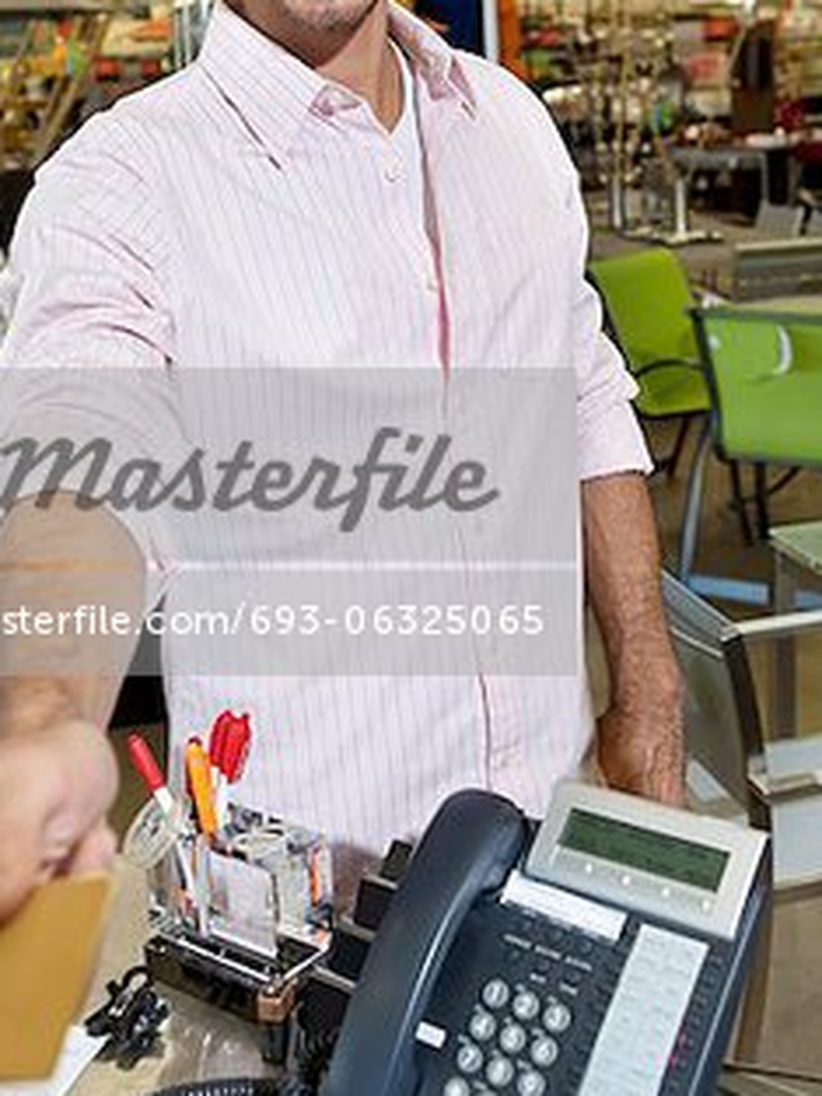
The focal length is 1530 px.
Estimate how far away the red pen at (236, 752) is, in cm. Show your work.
Edges: (242, 713), (232, 783)
Physical size across the line of sight ≈ 5.2 cm
Size in pixels = √((242 − 232)² + (783 − 713)²) = 71 px
Distance from the camera = focal length × physical size / size in pixels = 1530 × 5.2 / 71 = 112.1 cm
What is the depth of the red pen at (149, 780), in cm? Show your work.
Edges: (129, 734), (172, 816)
Physical size across the line of sight ≈ 7.0 cm
Size in pixels = √((172 − 129)² + (816 − 734)²) = 93 px
Distance from the camera = focal length × physical size / size in pixels = 1530 × 7.0 / 93 = 115.2 cm
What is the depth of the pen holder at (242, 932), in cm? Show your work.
Edges: (268, 817), (268, 1060)
Physical size across the line of sight ≈ 17.9 cm
Size in pixels = 1060 − 817 = 243 px
Distance from the camera = focal length × physical size / size in pixels = 1530 × 17.9 / 243 = 112.7 cm
